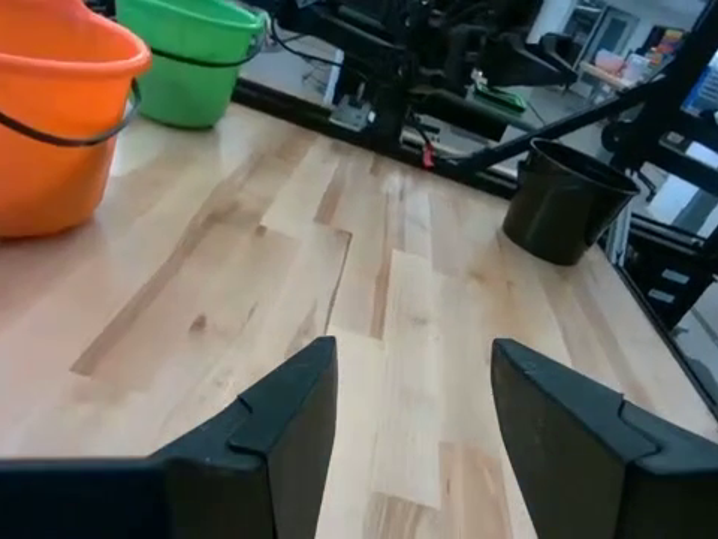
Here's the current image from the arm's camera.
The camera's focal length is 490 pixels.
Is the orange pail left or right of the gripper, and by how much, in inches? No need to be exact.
Looks like 8 inches to the left.
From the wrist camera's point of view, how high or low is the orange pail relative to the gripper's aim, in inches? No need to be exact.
It's 3 inches up.
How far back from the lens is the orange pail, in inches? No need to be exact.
Looks like 10 inches.
